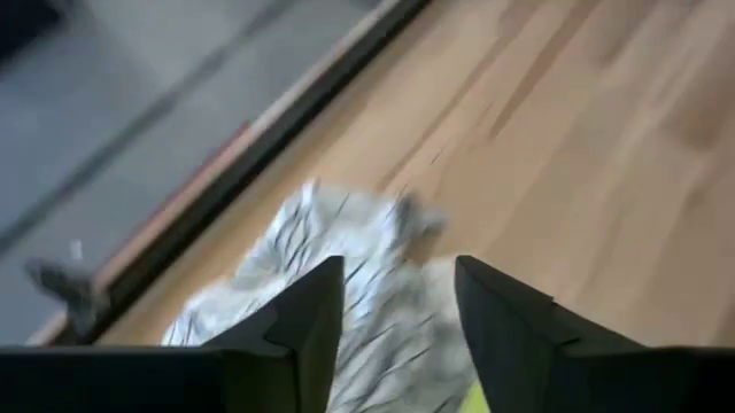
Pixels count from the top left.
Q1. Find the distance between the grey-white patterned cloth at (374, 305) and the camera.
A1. around 250 millimetres

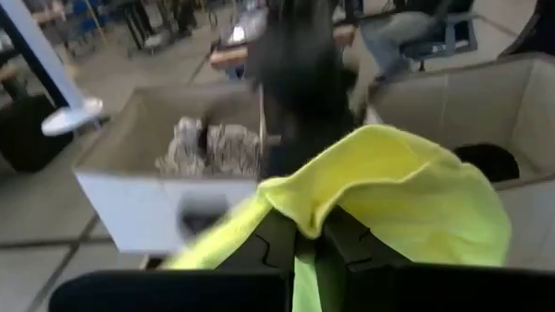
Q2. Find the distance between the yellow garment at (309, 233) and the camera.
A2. around 85 millimetres

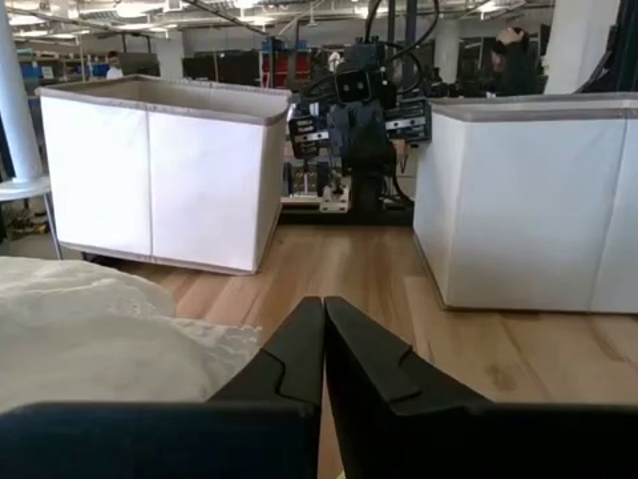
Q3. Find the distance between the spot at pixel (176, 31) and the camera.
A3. around 4710 millimetres

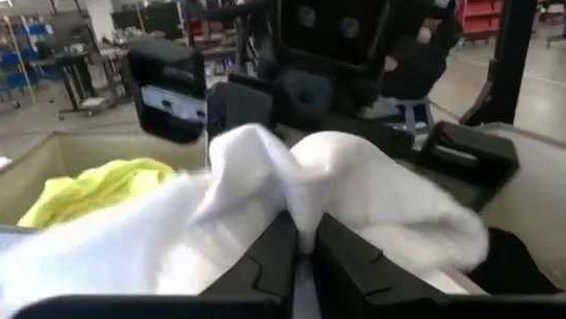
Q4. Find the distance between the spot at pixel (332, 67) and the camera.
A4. around 160 millimetres

